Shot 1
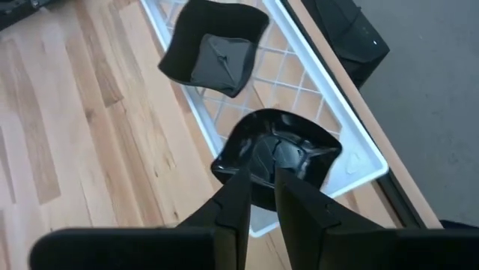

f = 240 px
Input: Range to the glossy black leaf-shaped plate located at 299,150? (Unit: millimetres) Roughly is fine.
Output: around 218 mm
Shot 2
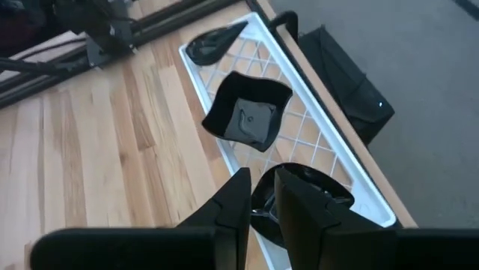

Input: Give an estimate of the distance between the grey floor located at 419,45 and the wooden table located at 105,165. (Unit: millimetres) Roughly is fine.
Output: around 1812 mm
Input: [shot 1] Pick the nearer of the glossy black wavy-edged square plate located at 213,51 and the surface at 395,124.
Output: the glossy black wavy-edged square plate located at 213,51
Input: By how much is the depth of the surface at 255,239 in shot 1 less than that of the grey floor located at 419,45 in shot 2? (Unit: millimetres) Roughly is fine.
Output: 1122 mm
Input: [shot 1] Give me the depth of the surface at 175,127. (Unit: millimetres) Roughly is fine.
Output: around 439 mm
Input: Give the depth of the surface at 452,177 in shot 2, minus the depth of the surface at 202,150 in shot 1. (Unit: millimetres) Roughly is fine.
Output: 729 mm
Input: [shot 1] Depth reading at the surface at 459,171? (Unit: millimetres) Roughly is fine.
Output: around 1077 mm
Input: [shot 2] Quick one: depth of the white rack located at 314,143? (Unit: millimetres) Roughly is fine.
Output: around 308 mm
